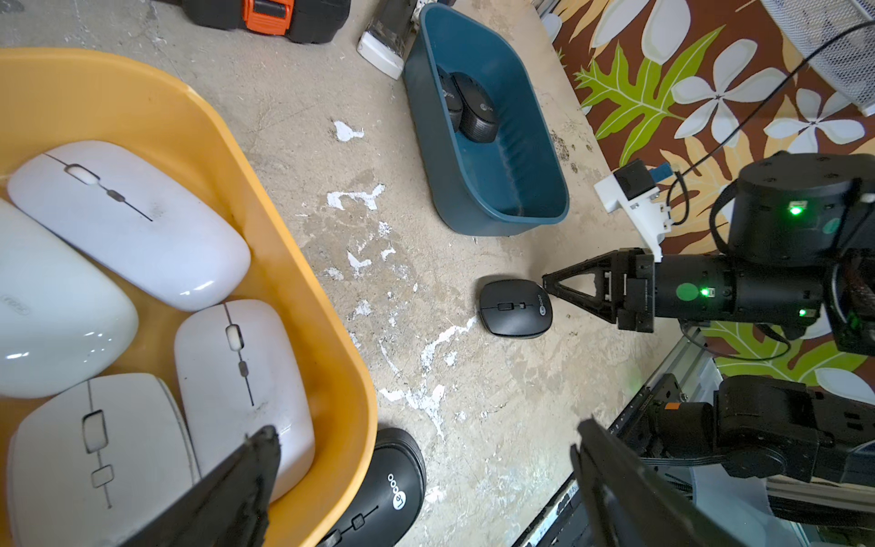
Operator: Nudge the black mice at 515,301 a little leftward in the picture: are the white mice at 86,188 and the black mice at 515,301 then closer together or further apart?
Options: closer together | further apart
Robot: closer together
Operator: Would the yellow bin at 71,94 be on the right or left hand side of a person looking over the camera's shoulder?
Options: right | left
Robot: left
